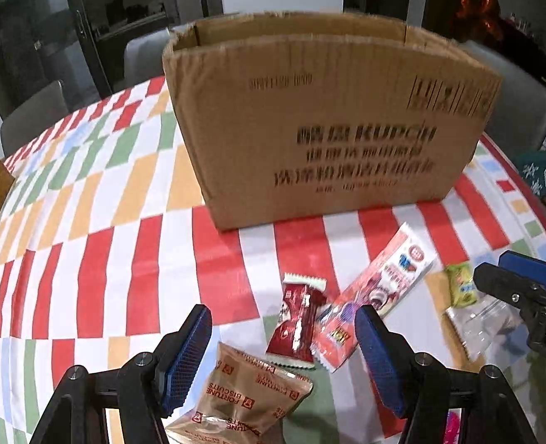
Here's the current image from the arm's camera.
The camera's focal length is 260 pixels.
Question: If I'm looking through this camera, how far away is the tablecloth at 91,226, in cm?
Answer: It's 23.7 centimeters away.

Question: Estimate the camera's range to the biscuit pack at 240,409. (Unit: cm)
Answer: Somewhere near 10.7 centimeters.

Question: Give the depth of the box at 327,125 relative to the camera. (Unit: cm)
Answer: The depth is 14.1 centimeters.

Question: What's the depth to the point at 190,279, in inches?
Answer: Close to 7.6 inches.

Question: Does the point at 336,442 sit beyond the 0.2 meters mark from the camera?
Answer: No

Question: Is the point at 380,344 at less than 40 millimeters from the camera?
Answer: No

